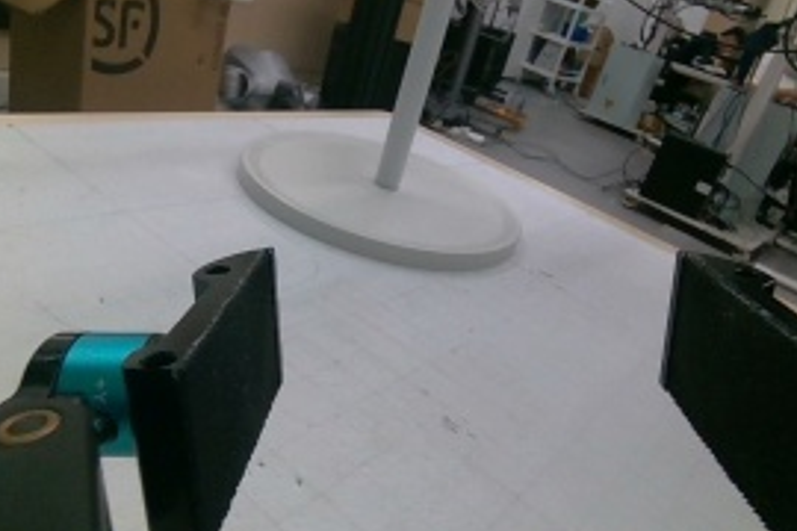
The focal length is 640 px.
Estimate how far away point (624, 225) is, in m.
0.608
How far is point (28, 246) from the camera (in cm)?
29.1
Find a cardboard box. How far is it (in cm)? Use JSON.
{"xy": [116, 42], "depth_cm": 164.6}
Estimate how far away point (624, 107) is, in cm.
441.7
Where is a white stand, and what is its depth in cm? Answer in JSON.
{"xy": [438, 225], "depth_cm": 43.1}
